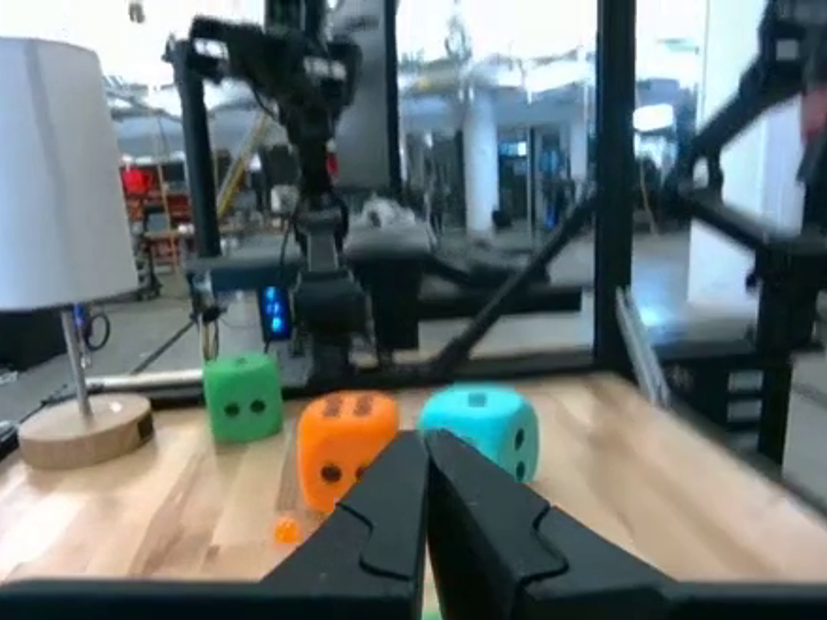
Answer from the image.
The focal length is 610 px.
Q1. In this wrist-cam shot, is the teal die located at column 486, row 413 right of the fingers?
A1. Yes.

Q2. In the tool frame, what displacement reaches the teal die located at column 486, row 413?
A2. Right: 8.1 cm / down: 15.8 cm / forward: 33.4 cm.

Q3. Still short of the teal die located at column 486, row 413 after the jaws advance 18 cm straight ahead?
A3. Yes.

